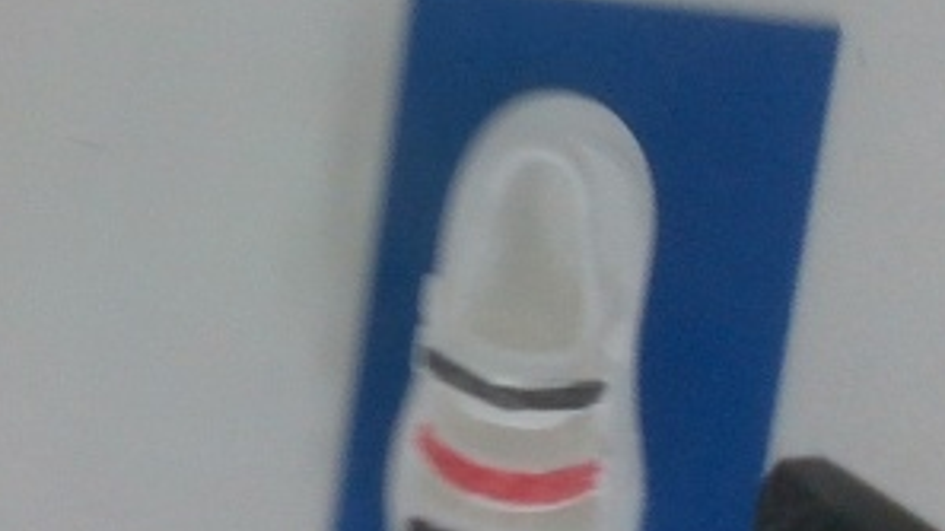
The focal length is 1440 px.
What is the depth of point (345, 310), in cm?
35.7
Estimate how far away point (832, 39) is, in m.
0.322
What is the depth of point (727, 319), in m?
0.328
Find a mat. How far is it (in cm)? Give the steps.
Position in the image: (723, 259)
Edge pixels: (358, 369), (770, 429)
Size in pixels = √((770 − 358)² + (429 − 369)²) = 416 px
Actual size ≈ 9.6 cm
Depth = focal length × actual size / size in pixels = 1440 × 9.6 / 416 = 33.2 cm
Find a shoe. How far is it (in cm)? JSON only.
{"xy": [523, 386], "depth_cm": 31.6}
